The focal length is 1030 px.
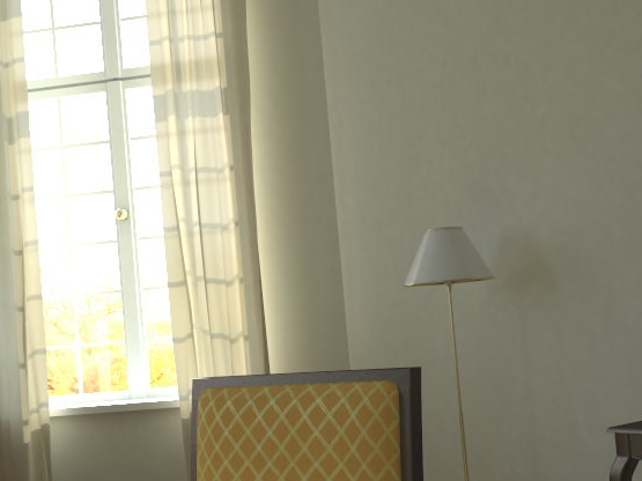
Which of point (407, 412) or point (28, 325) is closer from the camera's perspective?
point (407, 412)

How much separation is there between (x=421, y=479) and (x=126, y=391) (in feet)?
12.6

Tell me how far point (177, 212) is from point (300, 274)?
729 mm

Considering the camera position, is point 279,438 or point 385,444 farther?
point 279,438

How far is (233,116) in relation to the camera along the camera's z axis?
5340 millimetres

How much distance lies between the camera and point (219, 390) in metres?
2.53

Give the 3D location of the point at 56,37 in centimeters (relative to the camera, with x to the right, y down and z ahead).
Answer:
(-155, -119, 602)

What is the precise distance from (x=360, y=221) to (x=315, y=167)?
1.36 feet

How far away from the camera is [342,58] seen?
5.34 meters

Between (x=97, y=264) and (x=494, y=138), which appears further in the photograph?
(x=97, y=264)

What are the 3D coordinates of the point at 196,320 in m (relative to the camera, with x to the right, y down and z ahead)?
(-0.66, 0.42, 5.39)

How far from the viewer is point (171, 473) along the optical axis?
5431mm

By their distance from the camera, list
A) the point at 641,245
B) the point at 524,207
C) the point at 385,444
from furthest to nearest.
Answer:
the point at 524,207, the point at 641,245, the point at 385,444

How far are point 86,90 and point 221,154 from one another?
115 cm

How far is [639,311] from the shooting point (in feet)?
12.9

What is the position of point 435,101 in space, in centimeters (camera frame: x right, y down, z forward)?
(53, -65, 480)

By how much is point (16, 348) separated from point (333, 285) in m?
1.70

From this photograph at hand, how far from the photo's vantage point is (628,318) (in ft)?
13.1

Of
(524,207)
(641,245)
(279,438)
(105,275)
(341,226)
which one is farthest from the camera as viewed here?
(105,275)

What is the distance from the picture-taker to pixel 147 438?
5.46 meters

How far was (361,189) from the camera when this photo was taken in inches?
206

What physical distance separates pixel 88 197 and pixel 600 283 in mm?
3102

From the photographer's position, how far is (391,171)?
5055 millimetres
